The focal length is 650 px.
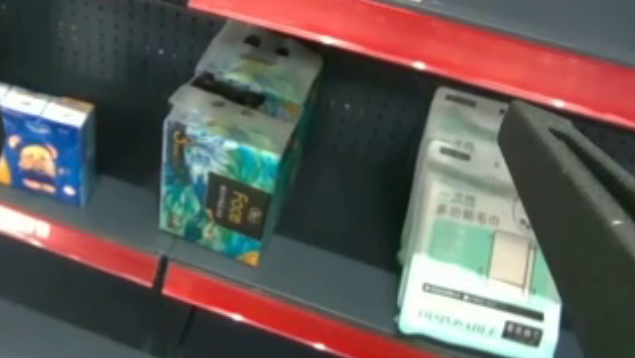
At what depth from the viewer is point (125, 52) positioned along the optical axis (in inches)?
36.43

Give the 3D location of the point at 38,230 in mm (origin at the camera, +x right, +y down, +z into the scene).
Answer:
(-340, 65, 755)

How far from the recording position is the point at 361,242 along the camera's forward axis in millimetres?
867

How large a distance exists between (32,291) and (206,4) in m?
0.758

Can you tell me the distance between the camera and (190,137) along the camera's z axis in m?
0.675

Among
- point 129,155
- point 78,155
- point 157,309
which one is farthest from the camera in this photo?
point 157,309

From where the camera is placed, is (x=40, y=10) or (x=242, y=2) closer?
(x=242, y=2)

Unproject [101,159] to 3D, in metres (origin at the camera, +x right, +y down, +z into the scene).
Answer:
(-0.292, -0.026, 0.852)

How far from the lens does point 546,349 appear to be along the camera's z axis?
784 millimetres

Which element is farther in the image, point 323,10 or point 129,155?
point 129,155

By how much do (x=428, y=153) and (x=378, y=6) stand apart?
0.353 m

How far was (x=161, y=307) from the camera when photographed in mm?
1112

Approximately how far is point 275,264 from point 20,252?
22.52 inches

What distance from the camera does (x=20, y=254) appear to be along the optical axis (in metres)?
1.105

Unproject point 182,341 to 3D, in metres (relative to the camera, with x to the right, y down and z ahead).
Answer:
(-0.226, 0.274, 1.082)

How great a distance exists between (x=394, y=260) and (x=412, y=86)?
0.766ft

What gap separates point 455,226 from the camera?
798mm

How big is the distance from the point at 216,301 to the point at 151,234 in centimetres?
11.5

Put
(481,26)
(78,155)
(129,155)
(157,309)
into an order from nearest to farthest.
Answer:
(481,26)
(78,155)
(129,155)
(157,309)

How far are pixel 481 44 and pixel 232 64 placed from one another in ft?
1.077

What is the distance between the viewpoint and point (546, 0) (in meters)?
0.554

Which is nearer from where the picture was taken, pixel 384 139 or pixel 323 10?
pixel 323 10

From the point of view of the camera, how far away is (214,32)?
877mm
